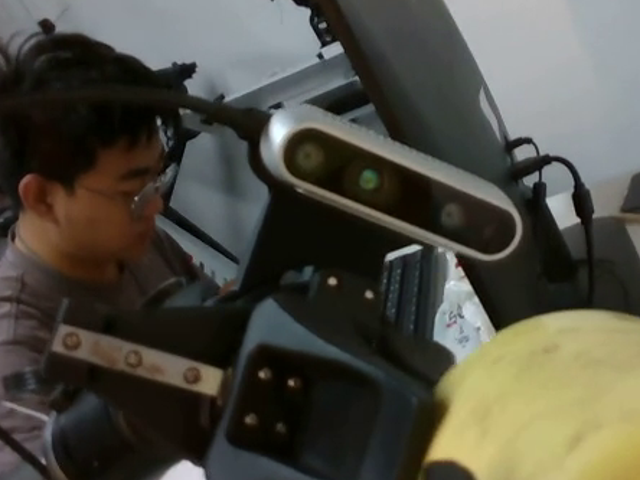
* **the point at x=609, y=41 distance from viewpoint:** 125.5 cm
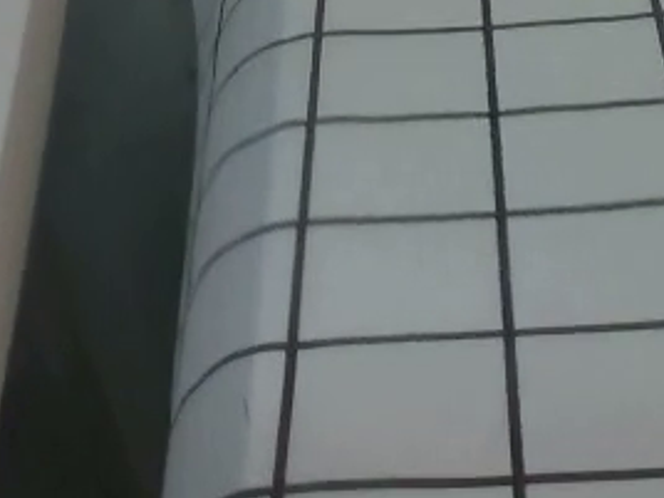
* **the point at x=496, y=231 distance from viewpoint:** 37.7 cm
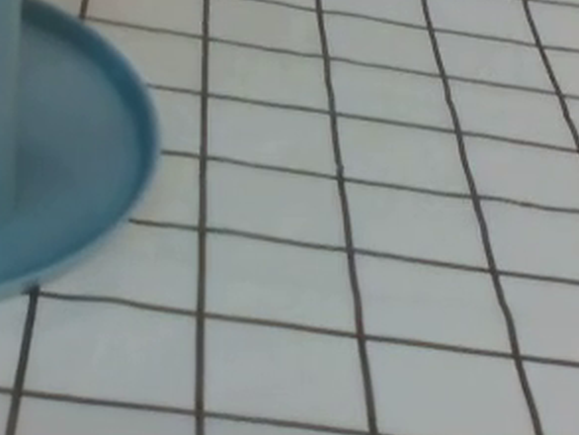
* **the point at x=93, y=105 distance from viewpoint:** 41.8 cm
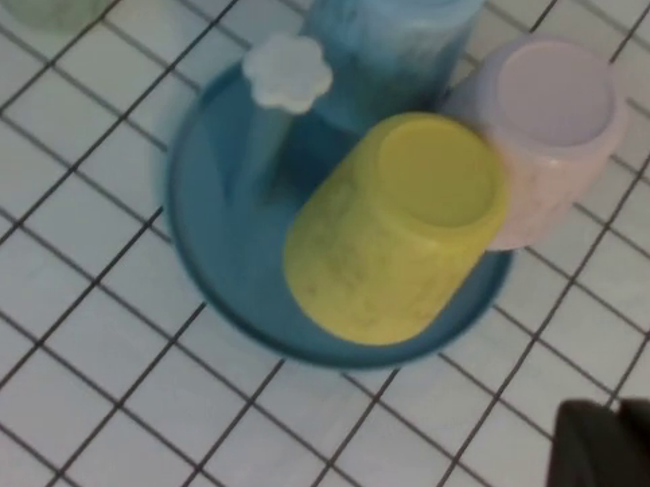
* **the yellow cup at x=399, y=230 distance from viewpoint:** 28.2 cm
